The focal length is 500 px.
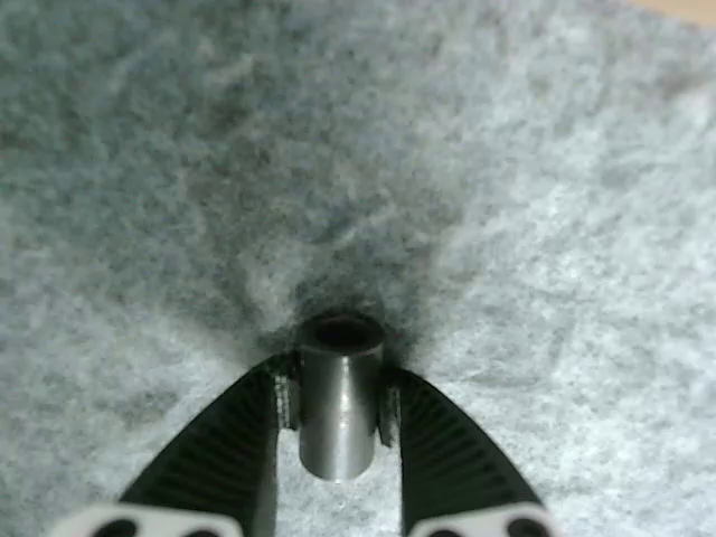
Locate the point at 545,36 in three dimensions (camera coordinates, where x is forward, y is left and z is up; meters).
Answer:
(0.108, -0.037, 0.049)

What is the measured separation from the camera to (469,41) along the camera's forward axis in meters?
0.109

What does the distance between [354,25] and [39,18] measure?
0.069 m

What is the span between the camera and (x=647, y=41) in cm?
10.7

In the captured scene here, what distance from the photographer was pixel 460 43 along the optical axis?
0.109 m

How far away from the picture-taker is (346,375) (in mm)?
111

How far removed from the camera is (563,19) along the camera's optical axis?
0.106 meters

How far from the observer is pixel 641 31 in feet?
0.349

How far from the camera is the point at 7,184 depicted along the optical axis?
0.126 metres

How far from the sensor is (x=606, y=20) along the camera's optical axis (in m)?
0.106

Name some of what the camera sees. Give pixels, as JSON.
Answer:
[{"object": "sleeve", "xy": [339, 425]}]

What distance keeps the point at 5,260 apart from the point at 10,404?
0.051 metres

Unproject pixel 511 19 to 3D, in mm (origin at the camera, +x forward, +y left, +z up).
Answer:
(107, -29, 53)
